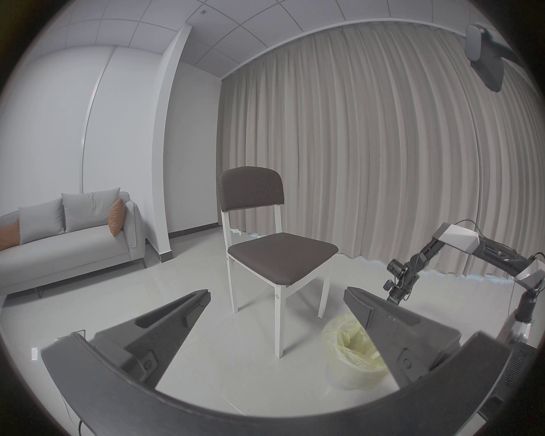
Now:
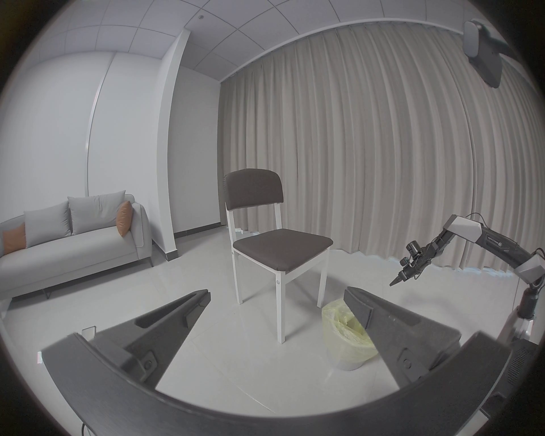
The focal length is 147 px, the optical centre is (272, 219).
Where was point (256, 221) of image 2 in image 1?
[255, 223]
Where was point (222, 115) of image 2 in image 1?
[223, 113]
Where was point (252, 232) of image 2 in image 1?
[250, 233]
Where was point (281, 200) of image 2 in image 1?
[281, 201]
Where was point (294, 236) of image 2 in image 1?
[295, 242]
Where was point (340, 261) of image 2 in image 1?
[341, 266]
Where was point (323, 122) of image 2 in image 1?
[326, 121]
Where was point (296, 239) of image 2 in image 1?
[298, 246]
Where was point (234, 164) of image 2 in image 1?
[233, 162]
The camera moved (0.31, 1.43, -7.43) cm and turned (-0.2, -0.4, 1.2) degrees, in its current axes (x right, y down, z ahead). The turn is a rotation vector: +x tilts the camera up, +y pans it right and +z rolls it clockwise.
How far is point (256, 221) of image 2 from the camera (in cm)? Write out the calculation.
In image 1: (255, 223)
Lens distortion: small
Corrected for the turn = (255, 223) rotated by (0.2, 0.4, -1.2) degrees = (256, 223)
Disparity in y = 223 − 221 = 2 px, too small to triangulate
Depth by eye ≈ 219.6 cm
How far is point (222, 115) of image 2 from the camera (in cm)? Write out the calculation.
In image 1: (223, 113)
Lens distortion: too large to triangulate
Depth by eye ≈ 226.8 cm
